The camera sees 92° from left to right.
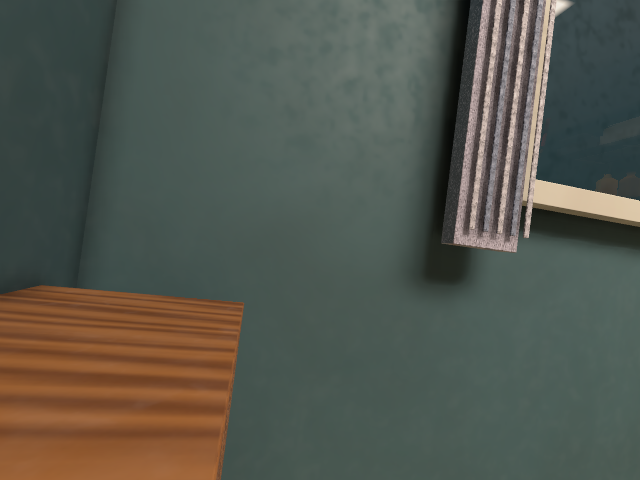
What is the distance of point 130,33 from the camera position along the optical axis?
536 mm

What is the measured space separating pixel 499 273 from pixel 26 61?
866mm

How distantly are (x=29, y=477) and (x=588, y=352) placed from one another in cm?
100.9

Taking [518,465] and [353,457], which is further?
[518,465]

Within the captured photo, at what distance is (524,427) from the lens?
2.345ft

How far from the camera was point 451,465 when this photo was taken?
0.676 metres

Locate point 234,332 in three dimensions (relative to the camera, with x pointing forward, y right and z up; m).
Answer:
(0.336, -0.093, -0.101)

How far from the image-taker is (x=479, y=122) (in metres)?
0.578

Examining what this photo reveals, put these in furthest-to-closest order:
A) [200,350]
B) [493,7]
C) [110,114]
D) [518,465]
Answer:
1. [518,465]
2. [493,7]
3. [110,114]
4. [200,350]

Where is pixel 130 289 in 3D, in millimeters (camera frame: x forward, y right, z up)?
(541, -332, -87)

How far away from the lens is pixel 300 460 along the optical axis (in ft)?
1.990

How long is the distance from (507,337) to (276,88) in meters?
0.731

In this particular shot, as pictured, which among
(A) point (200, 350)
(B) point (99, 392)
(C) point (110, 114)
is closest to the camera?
(B) point (99, 392)

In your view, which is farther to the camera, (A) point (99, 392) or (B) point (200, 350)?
(B) point (200, 350)

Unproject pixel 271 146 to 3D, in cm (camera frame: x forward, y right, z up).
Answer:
(58.8, -9.3, 17.8)

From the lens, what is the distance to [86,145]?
1.634 feet

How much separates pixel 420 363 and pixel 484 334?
0.165m

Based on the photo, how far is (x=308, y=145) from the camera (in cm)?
60.3

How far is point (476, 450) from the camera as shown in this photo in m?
0.689

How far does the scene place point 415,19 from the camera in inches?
25.47

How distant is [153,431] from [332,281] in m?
0.471

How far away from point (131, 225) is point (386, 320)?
1.694 ft

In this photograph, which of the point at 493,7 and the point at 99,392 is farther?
the point at 493,7
